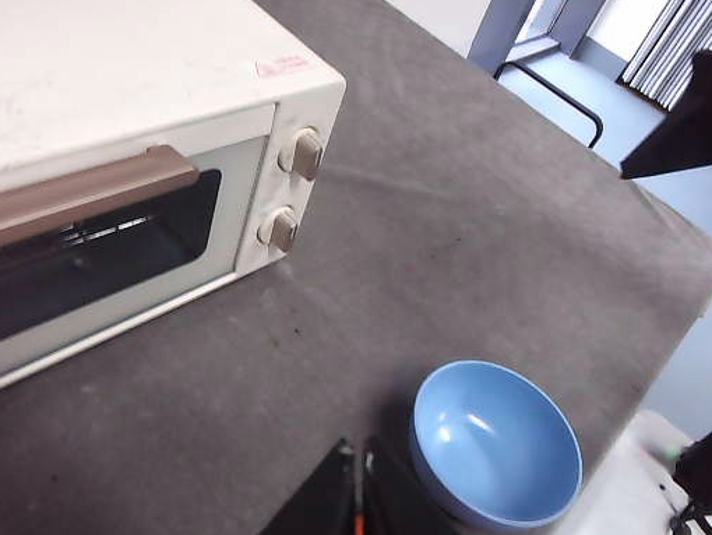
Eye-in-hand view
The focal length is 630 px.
Give your best guess for how wide the bowl at pixel (497, 446) is. Report lengths in inches. Just the number.
5.3
Measure the straight-line distance from the steamer at pixel (84, 95) to the bowl at pixel (497, 446). Report lengths in inches. Just the number.
15.4
Out of the bowl at pixel (497, 446) and the steamer at pixel (84, 95), which one is the farther away?
bowl
